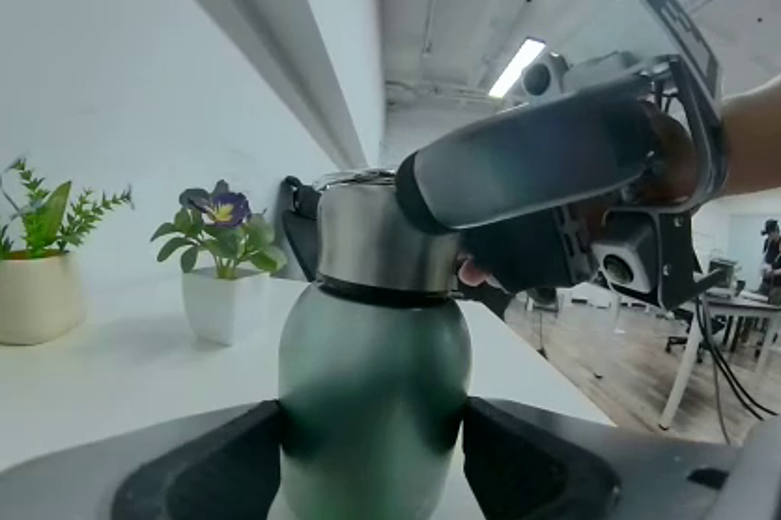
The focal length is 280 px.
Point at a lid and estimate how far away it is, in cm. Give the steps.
Pixel: (372, 245)
Edge pixels: (387, 171), (387, 288)
Span in pixels = 288 − 171 = 117 px
True span ≈ 3.2 cm
Distance from the camera = focal length × true span ÷ span in pixels = 280 × 3.2 ÷ 117 = 7.7 cm
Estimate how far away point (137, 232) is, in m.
0.416
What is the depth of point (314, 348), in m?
0.076
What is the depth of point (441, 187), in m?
0.067
